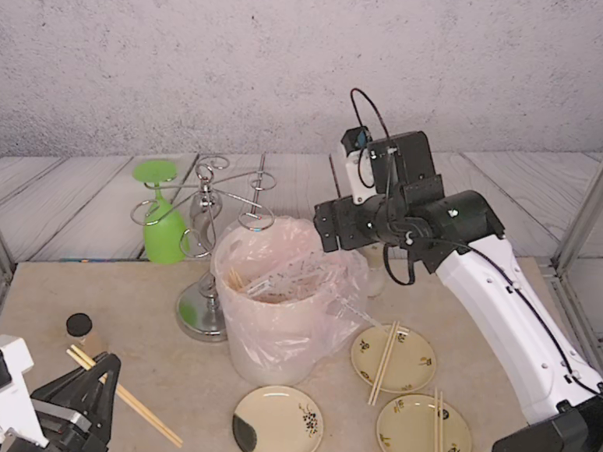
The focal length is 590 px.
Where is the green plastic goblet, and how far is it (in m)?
(163, 228), 1.036 m
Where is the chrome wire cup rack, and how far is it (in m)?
(201, 236), 0.984 m
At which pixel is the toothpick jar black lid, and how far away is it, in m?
(80, 323), 1.022 m
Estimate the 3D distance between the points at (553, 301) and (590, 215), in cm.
17.9
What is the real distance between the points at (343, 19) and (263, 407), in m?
0.632
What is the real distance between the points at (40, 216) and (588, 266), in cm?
111.8
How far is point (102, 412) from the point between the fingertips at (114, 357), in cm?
5.3
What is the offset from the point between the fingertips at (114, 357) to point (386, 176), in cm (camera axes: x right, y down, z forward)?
27.7, -19.1, 8.8
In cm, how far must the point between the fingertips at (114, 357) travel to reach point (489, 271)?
36.8
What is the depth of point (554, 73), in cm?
96.6
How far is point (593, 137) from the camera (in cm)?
105.0
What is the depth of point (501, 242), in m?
0.585
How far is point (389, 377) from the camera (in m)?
1.038
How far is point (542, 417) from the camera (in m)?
0.530
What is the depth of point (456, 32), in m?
0.916
